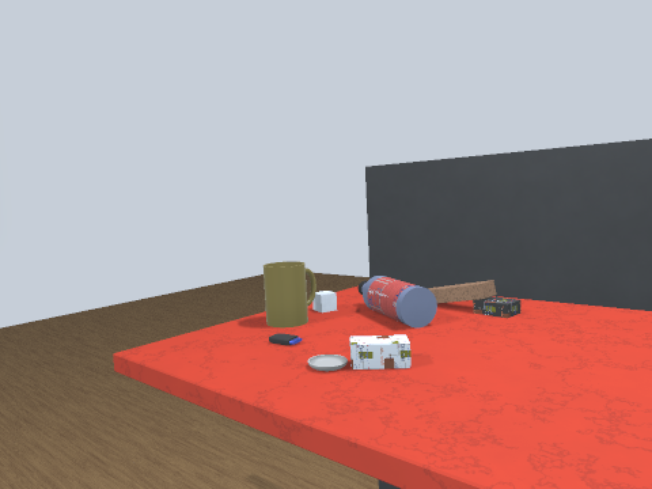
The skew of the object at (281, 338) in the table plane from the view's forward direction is 58°.
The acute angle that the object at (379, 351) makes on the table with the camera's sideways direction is 1°.
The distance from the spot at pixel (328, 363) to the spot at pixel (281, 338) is 12.0cm.
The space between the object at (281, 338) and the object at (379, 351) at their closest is 11.0cm.
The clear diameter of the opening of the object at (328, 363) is 4.8cm.
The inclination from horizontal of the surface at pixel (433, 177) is 90°.
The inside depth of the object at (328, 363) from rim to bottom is 0.6cm.
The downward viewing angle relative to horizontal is 6°.
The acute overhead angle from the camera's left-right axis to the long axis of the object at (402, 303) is 69°.
